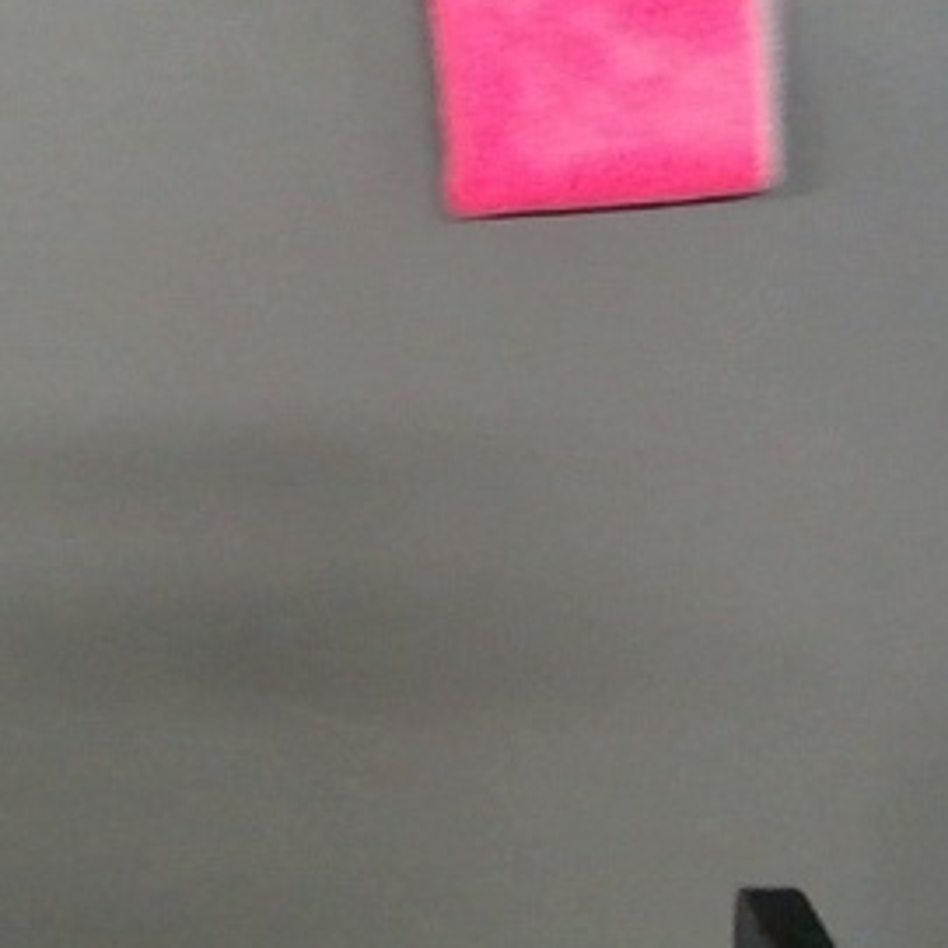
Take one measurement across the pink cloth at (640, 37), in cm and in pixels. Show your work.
Real size ≈ 12.3 cm
Edge pixels: (435, 55), (773, 27)
Size in pixels = √((773 - 435)² + (55 - 27)²) = 339 px
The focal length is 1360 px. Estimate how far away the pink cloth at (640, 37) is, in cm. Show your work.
Depth = focal length · real size / size in pixels = 1360 · 12.3 / 339 = 49.3 cm
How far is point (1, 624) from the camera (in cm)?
62.5
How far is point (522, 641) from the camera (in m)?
0.580
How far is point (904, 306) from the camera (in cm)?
51.6
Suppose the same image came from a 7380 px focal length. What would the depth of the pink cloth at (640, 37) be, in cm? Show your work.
Depth = focal length · real size / size in pixels = 7380 · 12.3 / 339 = 267.8 cm
